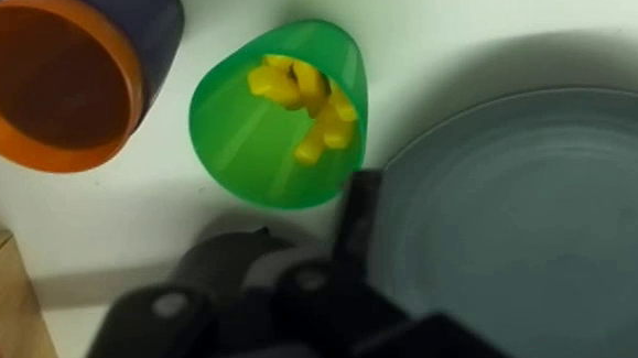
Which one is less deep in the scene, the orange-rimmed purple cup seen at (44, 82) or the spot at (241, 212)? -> The orange-rimmed purple cup seen at (44, 82) is in front.
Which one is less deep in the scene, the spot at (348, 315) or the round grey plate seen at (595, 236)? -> The spot at (348, 315) is in front.
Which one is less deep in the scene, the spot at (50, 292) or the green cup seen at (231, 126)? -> The green cup seen at (231, 126) is in front.
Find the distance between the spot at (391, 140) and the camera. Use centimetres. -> Approximately 43.5cm.
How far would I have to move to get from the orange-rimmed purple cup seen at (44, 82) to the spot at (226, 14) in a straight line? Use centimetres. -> That's roughly 9.0cm.
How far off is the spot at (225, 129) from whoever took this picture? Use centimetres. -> About 38.2cm from the camera.
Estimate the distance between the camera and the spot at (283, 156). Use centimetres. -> Depth: 39.6cm.
